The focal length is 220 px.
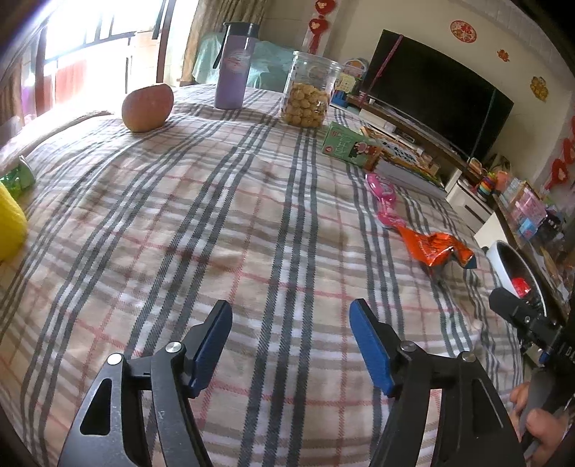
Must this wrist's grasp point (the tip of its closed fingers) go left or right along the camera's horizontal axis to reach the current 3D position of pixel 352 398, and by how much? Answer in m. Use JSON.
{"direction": "right", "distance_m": 0.039}

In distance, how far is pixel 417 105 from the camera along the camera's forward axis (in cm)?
129.0

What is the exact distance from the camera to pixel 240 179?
8.48 inches

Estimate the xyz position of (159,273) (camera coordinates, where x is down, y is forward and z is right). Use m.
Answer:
(0.018, 0.137, -0.092)

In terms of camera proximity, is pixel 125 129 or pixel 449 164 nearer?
pixel 125 129

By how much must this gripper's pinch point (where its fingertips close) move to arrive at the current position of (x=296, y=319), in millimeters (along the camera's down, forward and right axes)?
(14, 14, 4)

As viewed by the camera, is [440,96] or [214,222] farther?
[440,96]

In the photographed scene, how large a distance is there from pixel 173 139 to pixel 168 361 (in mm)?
301

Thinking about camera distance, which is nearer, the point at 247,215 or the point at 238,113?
the point at 247,215

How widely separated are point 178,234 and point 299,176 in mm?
155

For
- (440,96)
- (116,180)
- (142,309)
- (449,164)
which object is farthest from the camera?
(449,164)

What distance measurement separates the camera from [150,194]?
0.176 meters

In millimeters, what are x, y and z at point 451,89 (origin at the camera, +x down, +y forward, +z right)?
(-1203, 1027, 1222)

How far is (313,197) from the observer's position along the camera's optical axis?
231mm

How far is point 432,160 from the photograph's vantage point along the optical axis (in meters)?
1.413

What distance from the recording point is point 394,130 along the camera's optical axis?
145.5 centimetres

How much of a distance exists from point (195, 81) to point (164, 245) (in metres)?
2.351

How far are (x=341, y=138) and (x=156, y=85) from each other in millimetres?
314

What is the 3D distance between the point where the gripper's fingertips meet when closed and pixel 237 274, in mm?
47

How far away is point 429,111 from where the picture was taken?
1255 millimetres

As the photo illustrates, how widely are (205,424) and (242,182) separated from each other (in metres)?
0.205

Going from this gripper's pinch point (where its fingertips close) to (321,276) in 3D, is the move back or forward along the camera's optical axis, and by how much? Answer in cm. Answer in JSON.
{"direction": "forward", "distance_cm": 4.0}

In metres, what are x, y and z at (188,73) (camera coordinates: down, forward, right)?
(-1.744, 1.533, -1.027)

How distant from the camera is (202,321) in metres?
0.127

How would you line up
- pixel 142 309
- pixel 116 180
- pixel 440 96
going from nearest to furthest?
pixel 142 309 < pixel 116 180 < pixel 440 96

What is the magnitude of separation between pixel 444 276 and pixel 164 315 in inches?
10.62

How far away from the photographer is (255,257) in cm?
16.7
